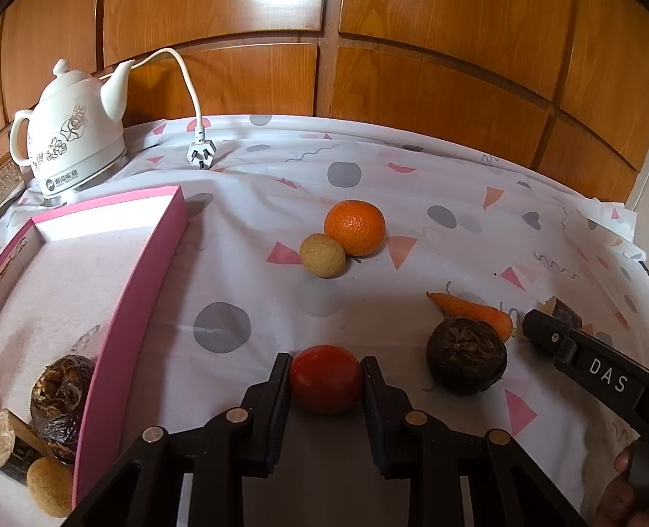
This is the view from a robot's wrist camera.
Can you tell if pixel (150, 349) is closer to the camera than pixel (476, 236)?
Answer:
Yes
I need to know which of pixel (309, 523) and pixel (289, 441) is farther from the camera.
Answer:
Pixel (289, 441), I'd say.
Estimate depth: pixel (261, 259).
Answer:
Close to 6.7 inches.
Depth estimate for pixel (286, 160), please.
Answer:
Roughly 11.6 inches from the viewpoint.
